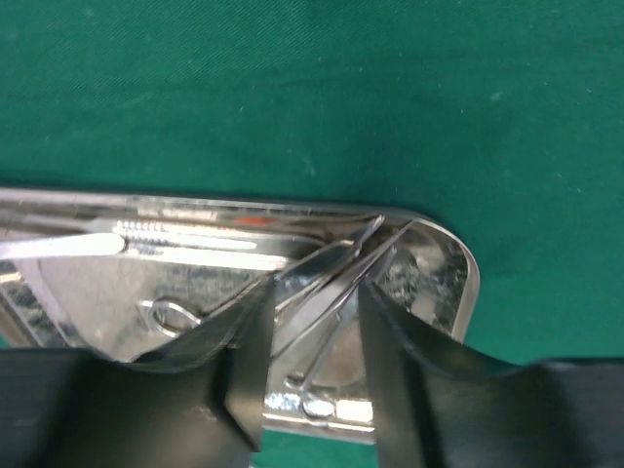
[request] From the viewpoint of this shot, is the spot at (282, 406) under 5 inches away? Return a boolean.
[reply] false
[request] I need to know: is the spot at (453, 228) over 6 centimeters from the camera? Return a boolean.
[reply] true
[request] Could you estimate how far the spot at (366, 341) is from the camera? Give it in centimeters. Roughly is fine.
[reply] about 12 centimeters
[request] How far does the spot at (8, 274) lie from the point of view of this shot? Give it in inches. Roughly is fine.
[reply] about 8 inches
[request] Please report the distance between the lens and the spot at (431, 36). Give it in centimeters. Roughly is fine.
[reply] about 10 centimeters
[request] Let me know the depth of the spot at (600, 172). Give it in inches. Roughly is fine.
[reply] about 5 inches
